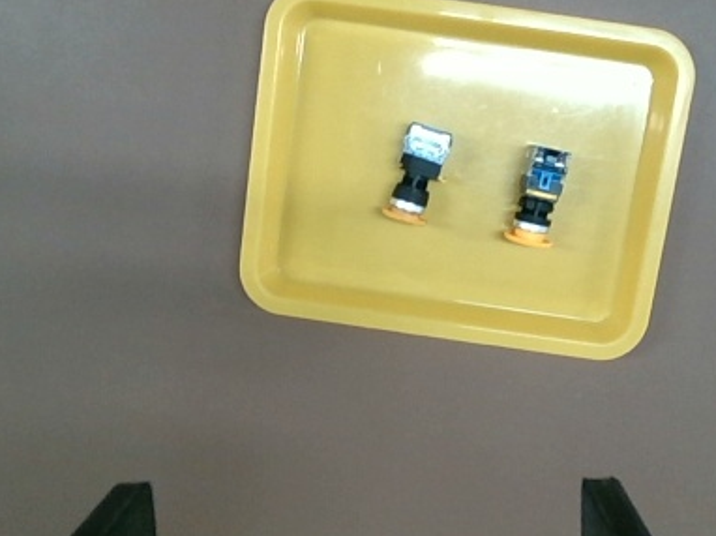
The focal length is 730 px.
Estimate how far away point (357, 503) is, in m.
0.639
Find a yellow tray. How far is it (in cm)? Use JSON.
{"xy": [298, 148], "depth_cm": 59.8}
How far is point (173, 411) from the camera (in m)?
0.634
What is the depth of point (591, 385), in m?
0.616
